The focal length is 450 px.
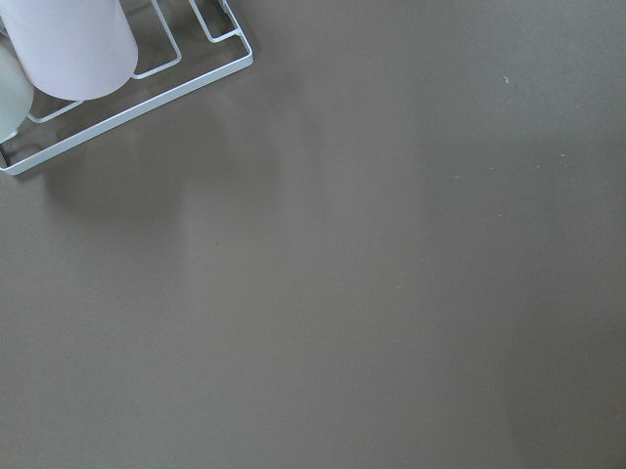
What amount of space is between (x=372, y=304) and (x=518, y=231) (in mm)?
143

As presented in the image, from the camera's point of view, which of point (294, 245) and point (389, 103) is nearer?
point (294, 245)

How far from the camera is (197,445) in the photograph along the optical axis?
0.349 meters

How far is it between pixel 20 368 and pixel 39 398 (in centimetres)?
2.8

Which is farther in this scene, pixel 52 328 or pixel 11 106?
pixel 52 328

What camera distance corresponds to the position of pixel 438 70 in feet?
1.345

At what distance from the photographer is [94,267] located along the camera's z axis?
0.366 m

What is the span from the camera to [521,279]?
0.384 m

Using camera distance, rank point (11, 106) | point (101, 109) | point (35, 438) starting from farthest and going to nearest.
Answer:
point (101, 109) > point (35, 438) > point (11, 106)

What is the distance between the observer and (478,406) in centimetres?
36.6

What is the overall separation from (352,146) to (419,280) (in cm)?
12.8

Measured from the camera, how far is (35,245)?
36.6 centimetres

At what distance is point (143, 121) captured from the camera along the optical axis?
38.7cm

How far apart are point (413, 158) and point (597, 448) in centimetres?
28.1

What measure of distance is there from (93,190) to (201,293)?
0.408ft

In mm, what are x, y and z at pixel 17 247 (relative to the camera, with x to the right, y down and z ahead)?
(-238, 9, 365)

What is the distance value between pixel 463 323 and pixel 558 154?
17.5 cm

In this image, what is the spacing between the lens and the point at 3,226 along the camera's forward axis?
0.367m

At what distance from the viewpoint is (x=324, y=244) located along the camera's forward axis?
37.9cm

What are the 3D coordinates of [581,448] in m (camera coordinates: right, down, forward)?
(0.216, 0.171, 0.364)

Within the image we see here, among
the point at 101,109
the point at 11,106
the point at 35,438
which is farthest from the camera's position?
the point at 101,109

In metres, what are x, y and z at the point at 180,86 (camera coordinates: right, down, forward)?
(-0.113, -0.128, 0.386)
